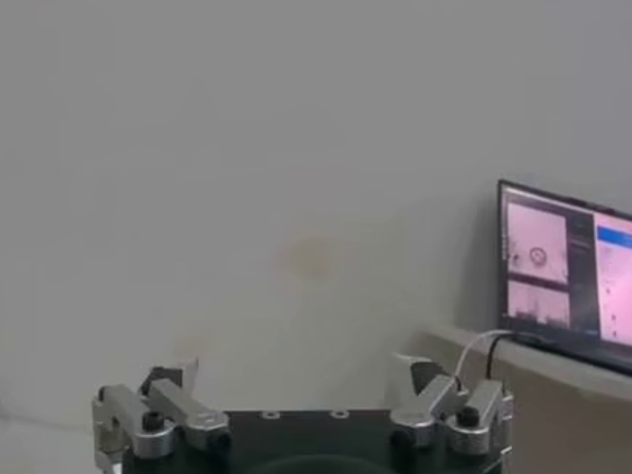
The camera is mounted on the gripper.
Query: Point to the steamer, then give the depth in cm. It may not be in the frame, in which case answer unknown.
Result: unknown
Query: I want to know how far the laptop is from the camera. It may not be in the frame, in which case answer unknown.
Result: About 77.8 cm.
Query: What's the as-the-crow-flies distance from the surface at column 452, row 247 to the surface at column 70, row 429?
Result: ~63.1 cm
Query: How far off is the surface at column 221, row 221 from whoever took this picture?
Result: Depth: 69.7 cm.
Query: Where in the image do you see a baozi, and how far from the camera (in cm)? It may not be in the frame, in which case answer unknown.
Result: unknown
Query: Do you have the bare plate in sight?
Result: No
